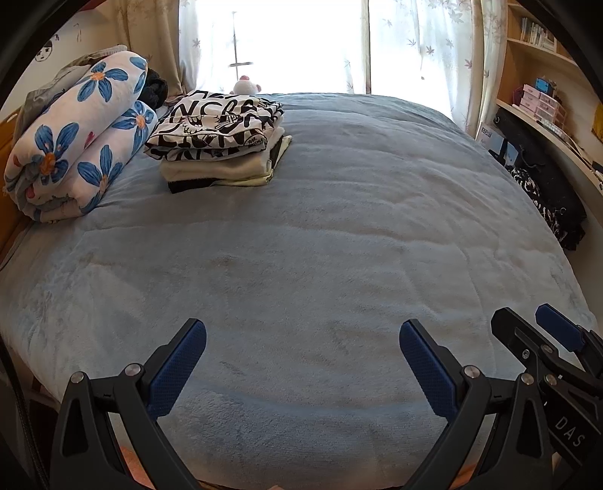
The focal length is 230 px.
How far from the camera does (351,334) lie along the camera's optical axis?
26.0 centimetres

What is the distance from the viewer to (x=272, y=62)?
908 mm

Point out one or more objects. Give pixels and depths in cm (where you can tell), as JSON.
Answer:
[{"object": "blue bed cover", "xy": [320, 245], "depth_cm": 35.2}, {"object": "desk", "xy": [583, 164]}, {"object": "small plush toy", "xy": [246, 85], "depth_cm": 101.2}]

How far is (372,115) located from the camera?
2.608ft

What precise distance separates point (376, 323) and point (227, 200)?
33.8 centimetres

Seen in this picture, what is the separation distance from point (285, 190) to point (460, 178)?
505mm

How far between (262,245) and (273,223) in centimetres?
5.1

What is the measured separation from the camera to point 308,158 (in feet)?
1.75

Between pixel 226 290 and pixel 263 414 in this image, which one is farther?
pixel 226 290

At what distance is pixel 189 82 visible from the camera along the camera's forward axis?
0.94 meters

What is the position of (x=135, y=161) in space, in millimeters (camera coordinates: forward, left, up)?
(600, 567, 328)

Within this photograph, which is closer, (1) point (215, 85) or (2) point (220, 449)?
(2) point (220, 449)

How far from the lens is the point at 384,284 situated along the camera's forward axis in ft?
1.01

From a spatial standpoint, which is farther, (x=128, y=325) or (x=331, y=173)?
(x=331, y=173)

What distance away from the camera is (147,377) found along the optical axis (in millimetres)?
64

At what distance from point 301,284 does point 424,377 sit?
22.9 centimetres

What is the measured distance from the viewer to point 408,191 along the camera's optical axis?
0.46 m

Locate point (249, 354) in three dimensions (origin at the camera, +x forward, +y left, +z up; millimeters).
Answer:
(242, 58, -109)
